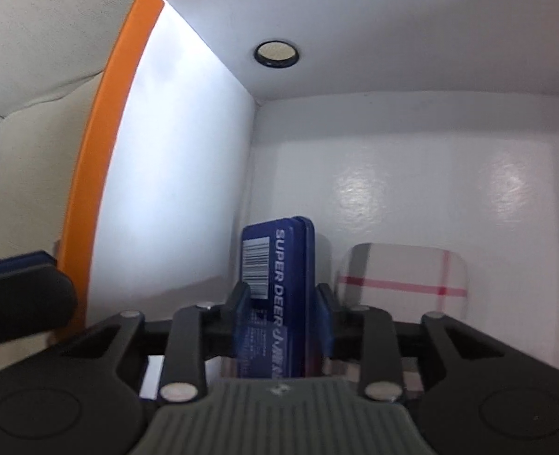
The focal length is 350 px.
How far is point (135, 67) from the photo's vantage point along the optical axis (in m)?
0.106

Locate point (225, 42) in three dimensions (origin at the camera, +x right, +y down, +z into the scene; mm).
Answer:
(-26, -85, 144)

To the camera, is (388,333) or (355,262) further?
(355,262)

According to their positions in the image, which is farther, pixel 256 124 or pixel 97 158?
pixel 256 124

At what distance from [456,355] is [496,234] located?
0.101 meters

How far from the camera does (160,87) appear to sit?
0.121m

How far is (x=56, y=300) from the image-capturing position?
0.254 ft

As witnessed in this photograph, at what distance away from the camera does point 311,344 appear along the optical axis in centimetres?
12.1

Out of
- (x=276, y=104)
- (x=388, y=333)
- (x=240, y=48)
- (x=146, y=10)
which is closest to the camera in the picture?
(x=388, y=333)

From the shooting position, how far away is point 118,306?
110 mm

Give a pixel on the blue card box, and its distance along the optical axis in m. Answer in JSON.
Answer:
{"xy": [279, 295], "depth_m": 0.124}

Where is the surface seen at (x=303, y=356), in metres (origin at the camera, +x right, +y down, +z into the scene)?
(0.008, 0.047, 0.119)

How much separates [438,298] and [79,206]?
0.426ft

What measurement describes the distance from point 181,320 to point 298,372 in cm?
5.3

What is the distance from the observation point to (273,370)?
0.394ft

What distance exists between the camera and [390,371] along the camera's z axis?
0.063m

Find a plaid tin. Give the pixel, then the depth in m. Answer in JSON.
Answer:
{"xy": [404, 281], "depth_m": 0.127}

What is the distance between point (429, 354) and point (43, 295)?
0.098m

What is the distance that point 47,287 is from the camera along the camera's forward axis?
0.245 feet
